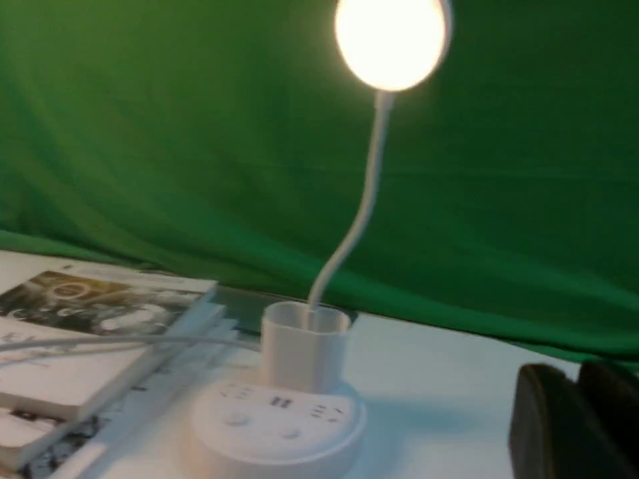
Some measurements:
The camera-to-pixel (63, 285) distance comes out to 631 mm.
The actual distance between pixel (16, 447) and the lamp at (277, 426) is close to 173 mm.
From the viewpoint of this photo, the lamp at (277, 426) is 447 mm away.
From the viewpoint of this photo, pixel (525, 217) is 664 mm away.
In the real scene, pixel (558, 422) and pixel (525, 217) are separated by 611 mm, point to point.
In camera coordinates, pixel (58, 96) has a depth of 802 mm.
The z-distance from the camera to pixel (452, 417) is 540 mm.
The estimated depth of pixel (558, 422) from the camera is 87 mm.
